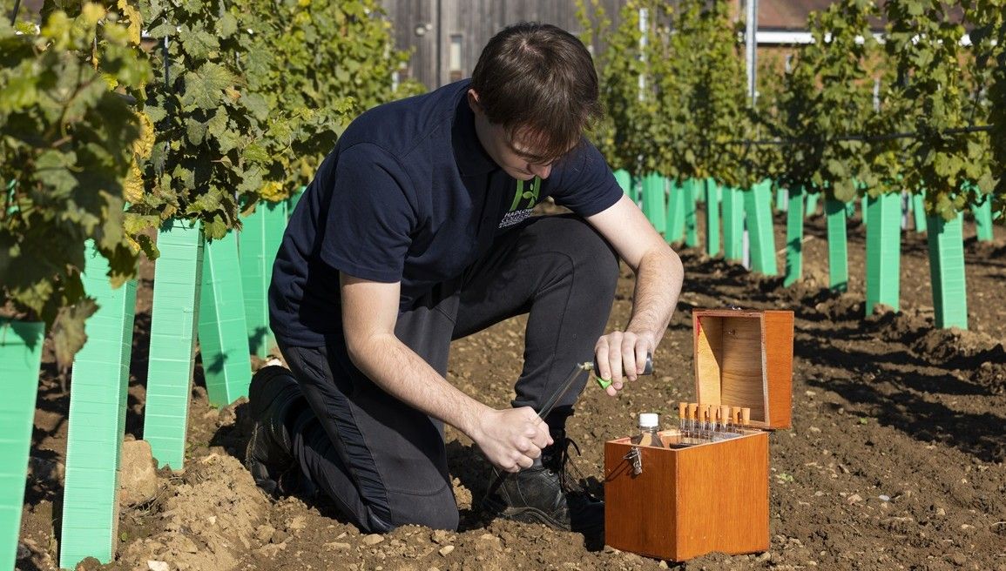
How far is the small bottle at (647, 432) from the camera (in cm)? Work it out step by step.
Edge pixels: (646, 412), (646, 446)
Physical span ≈ 8.7 cm
Span in the image = 446 - 412 = 34 px
Focal length ≈ 1150 px
Distance = focal length × physical span / span in the image = 1150 × 8.7 / 34 = 294.3 cm
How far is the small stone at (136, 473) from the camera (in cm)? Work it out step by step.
Edge pixels: (135, 439), (134, 505)
Physical span ≈ 18.5 cm
Span in the image = √((135 - 134)² + (505 - 439)²) = 66 px
Distance = focal length × physical span / span in the image = 1150 × 18.5 / 66 = 322.3 cm
